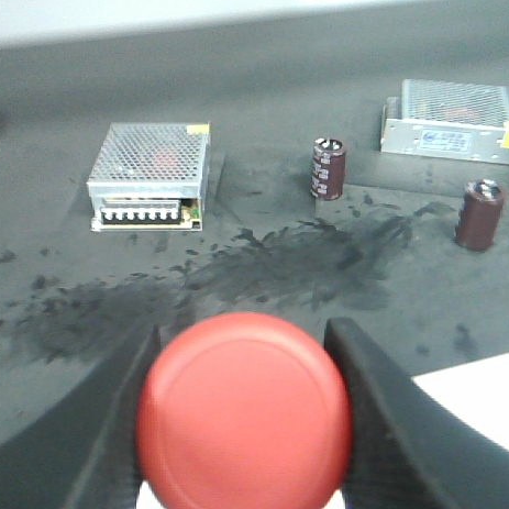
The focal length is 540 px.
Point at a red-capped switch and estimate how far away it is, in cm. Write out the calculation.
Position in the image: (243, 411)
Opposite edges: (137, 410), (350, 410)
Size in the image = 350 - 137 = 213 px
Actual size ≈ 3.5 cm
Distance = focal length · actual size / size in the image = 540 · 3.5 / 213 = 8.9 cm
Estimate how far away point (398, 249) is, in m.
0.449
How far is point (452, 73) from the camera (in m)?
0.733
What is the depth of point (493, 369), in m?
0.327
